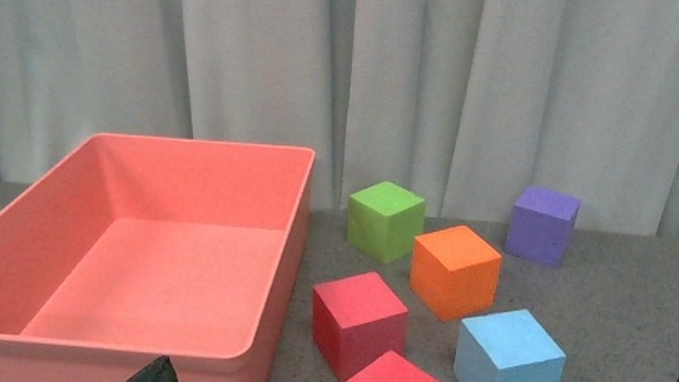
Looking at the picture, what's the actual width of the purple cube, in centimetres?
6.4 cm
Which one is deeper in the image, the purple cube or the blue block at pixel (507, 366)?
the purple cube
